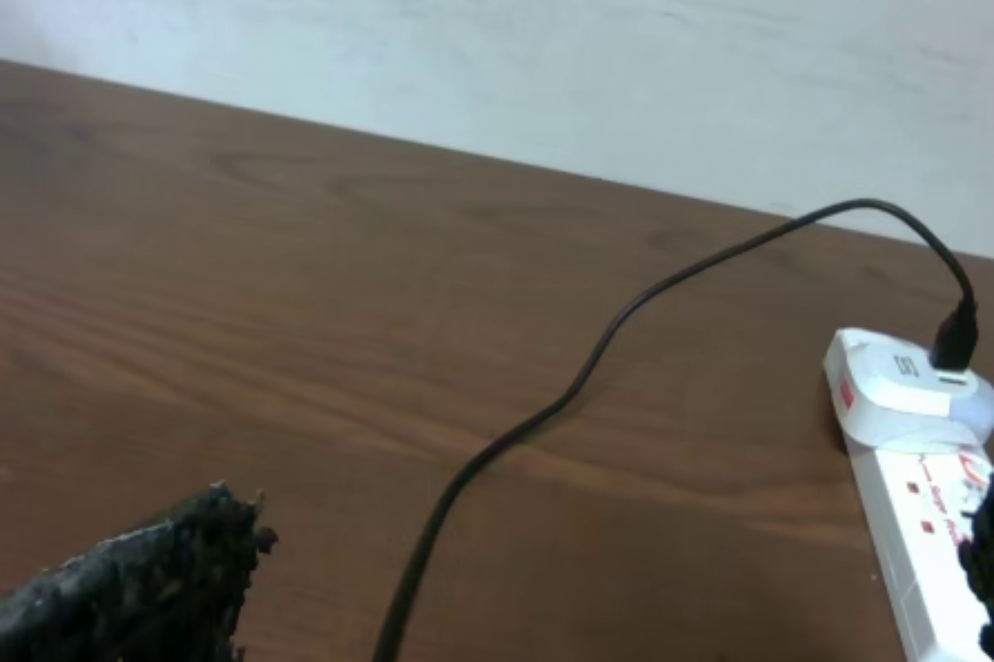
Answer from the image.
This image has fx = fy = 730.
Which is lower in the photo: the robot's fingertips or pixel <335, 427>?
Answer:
the robot's fingertips
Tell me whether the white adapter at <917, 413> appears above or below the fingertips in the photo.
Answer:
above
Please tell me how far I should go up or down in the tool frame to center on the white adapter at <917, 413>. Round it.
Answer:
11 centimeters down
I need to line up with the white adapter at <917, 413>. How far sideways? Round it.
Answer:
14 centimeters to the right
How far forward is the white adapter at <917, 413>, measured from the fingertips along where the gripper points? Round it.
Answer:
roughly 20 centimeters
